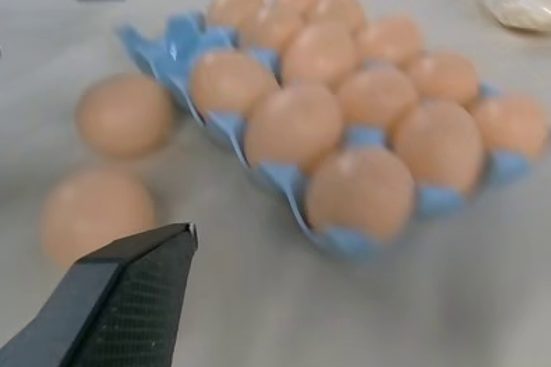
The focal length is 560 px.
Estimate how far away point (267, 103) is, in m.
0.245
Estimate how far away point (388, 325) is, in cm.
20.7
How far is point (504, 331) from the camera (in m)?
0.206
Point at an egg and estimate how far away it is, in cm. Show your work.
Position in the image: (123, 115)
Endpoints: (76, 116), (172, 116)
Span in the image = 172 - 76 = 96 px
True span ≈ 4.4 cm
Distance = focal length * true span / span in the image = 560 * 4.4 / 96 = 25.7 cm
